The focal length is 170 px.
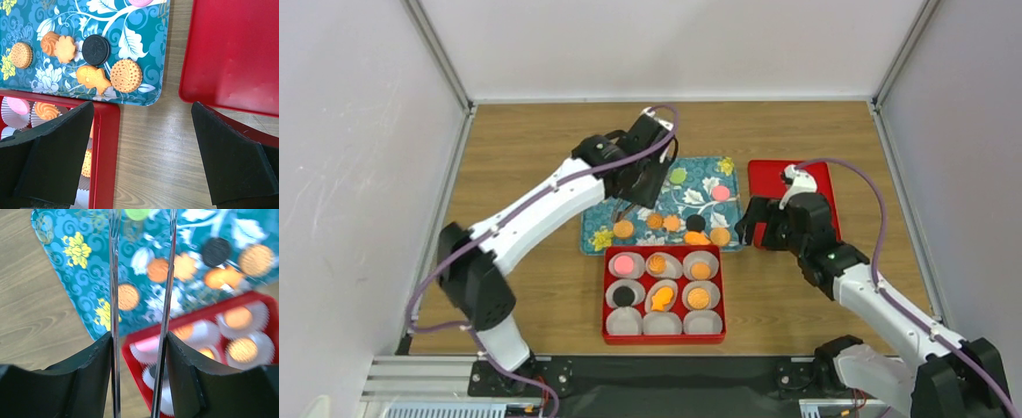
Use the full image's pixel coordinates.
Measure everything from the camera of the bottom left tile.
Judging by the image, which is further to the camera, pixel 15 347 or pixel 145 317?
pixel 15 347

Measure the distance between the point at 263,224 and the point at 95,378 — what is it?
0.322 metres

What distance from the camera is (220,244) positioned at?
0.864 ft

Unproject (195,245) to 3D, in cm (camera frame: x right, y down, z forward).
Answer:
(8.9, -11.4, 27.9)

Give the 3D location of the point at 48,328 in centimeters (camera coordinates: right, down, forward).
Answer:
(-19.8, 2.9, 36.3)

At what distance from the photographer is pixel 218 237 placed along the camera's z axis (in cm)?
26.2

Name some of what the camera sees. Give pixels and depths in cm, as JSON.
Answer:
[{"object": "round orange cookie", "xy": [129, 296], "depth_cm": 30.5}, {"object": "teal tray", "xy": [56, 257], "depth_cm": 31.3}]

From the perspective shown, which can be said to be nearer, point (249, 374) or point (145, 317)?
point (249, 374)

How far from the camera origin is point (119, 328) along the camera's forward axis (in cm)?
33.8

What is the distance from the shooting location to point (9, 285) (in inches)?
13.58

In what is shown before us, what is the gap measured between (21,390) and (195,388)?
58 millimetres

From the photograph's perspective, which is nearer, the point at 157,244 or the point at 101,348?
the point at 101,348

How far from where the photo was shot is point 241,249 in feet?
0.893

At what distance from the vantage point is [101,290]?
0.320 metres

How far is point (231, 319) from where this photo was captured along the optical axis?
0.298m

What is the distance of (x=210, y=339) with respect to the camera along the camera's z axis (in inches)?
12.05

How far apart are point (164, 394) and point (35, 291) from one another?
0.344m

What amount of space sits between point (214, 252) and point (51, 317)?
1.089 ft
